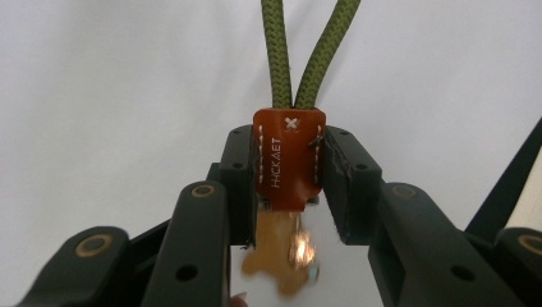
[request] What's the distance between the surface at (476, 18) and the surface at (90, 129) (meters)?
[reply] 0.210 m.
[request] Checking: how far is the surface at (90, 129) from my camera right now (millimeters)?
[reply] 137 mm.
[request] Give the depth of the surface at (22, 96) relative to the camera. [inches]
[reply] 5.2 in.
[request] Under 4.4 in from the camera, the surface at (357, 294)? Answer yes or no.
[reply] No.
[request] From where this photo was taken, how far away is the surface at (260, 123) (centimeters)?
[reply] 9.4 cm.
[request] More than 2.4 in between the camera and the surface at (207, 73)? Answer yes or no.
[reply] Yes.
